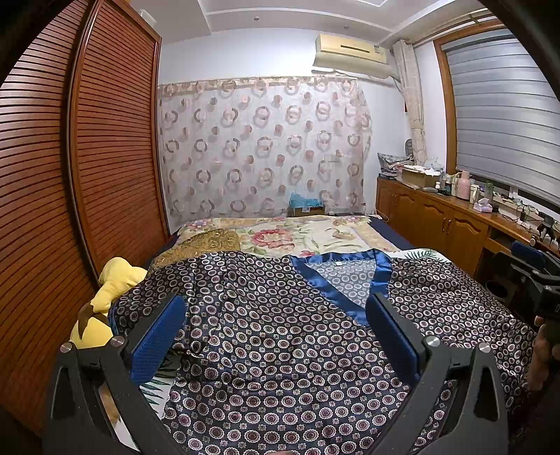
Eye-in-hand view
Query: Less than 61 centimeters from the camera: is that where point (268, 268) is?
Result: yep
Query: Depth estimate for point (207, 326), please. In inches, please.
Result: 10.2 inches
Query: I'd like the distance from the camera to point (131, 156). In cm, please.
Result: 83.5 centimeters
